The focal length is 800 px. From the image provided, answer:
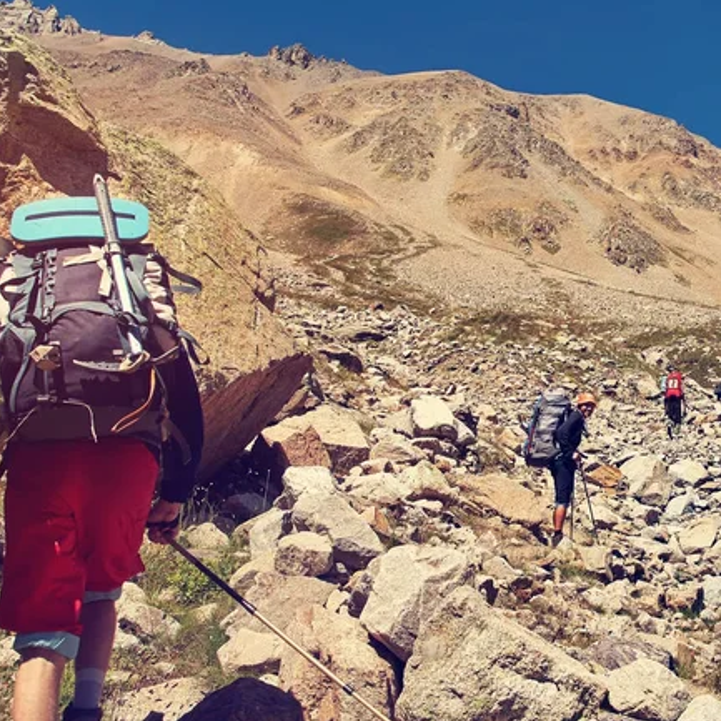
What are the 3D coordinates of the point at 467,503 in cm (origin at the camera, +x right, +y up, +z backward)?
(127, -171, -947)

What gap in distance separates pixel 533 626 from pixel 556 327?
2486 centimetres

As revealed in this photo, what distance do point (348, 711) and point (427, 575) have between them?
114 centimetres

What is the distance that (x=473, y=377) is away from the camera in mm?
21643

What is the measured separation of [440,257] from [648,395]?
49.2 metres

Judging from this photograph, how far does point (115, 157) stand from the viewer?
8623 millimetres

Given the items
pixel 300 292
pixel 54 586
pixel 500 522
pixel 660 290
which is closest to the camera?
pixel 54 586

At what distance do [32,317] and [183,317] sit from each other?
4389 mm

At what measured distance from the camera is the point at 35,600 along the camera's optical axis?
2.96 meters

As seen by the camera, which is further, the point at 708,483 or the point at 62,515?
the point at 708,483

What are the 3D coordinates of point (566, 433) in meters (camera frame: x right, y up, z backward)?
(2.85, -1.01, -10.95)

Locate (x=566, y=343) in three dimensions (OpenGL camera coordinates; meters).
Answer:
(7.10, 0.57, -27.25)

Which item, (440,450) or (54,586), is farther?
(440,450)

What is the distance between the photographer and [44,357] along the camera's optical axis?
9.96 feet

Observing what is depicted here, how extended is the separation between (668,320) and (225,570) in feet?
111

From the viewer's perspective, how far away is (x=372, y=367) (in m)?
19.7

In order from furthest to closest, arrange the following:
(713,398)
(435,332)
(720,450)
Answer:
(435,332)
(713,398)
(720,450)

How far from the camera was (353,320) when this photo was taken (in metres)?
27.6

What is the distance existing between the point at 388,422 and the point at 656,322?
25.8m

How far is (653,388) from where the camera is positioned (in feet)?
75.5

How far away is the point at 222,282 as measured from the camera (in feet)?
27.3

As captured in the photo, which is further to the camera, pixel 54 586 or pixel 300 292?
pixel 300 292

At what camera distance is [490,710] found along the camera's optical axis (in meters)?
3.88
